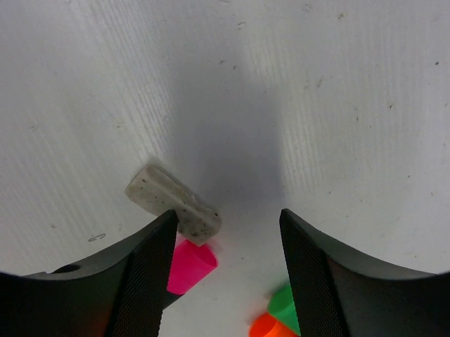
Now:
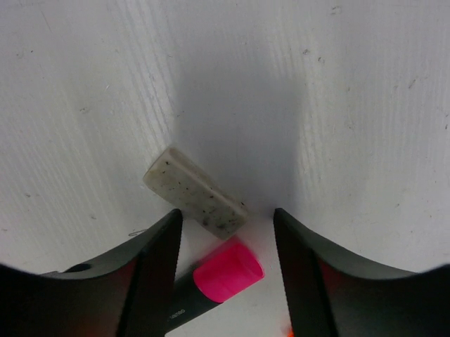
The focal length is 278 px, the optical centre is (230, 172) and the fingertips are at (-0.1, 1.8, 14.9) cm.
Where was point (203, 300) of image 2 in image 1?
[166, 293]
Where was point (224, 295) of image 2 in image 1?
[183, 287]
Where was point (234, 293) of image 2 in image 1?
[192, 284]
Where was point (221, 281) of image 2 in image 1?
[180, 274]
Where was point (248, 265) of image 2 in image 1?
[203, 257]
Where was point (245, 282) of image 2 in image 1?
[200, 273]
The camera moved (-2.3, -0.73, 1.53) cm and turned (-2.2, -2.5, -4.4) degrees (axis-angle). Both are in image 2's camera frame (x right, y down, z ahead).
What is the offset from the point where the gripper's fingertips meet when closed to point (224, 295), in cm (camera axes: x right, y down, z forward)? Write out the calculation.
Same point in image 1: (183, 287)
Lens distortion: small
With the camera's turn undone = (183, 287) rotated by (2.2, 2.5, 4.4) degrees = (188, 271)
Parallax in x = 188 - 224 = -36 px
Pixels from centre = 188 - 230 = -42 px
Depth = (focal length * move right - pixels from centre * move ahead) / parallax = (278 * (-2.3) - (-42) * 1.53) / (-36) = (-639.4 - (-64.26)) / (-36) = -575.14 / (-36) = 16.0 cm
Right of the camera = (x - centre x) * depth / focal length = (224 - 230) * 16.0 / 278 = -0.3 cm
Down from the camera = (y - centre y) * depth / focal length = (295 - 172) * 16.0 / 278 = 7.1 cm
From the fingertips = (right, down, depth) - fingertips = (-0.3, 7.1, 16.0) - (-0.1, 1.8, 14.9) = (-0.2, 5.3, 1.1) cm
Between the fingers? no
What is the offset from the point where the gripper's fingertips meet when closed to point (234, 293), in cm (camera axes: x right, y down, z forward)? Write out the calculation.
Same point in image 1: (192, 284)
Lens distortion: small
With the camera's turn undone = (192, 284) rotated by (2.2, 2.5, 4.4) degrees = (197, 269)
Parallax in x = 197 - 234 = -37 px
Pixels from centre = 197 - 230 = -33 px
Depth = (focal length * move right - pixels from centre * move ahead) / parallax = (278 * (-2.3) - (-33) * 1.53) / (-37) = (-639.4 - (-50.49)) / (-37) = -588.91 / (-37) = 15.9 cm
Right of the camera = (x - centre x) * depth / focal length = (234 - 230) * 15.9 / 278 = 0.2 cm
Down from the camera = (y - centre y) * depth / focal length = (293 - 172) * 15.9 / 278 = 6.9 cm
From the fingertips = (right, down, depth) - fingertips = (0.2, 6.9, 15.9) - (-0.1, 1.8, 14.9) = (0.3, 5.1, 1.0) cm
Between the fingers? no
